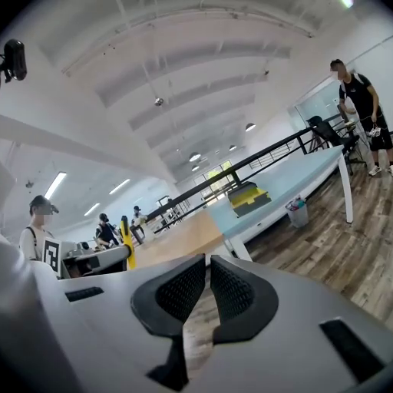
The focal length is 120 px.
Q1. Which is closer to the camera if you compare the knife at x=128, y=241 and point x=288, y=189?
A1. knife at x=128, y=241

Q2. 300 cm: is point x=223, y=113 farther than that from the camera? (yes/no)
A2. yes

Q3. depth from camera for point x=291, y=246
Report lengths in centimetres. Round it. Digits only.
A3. 90

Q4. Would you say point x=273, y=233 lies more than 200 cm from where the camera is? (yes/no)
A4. no

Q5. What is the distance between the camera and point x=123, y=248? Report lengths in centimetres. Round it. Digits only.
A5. 19

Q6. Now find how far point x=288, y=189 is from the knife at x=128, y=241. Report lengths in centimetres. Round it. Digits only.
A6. 67

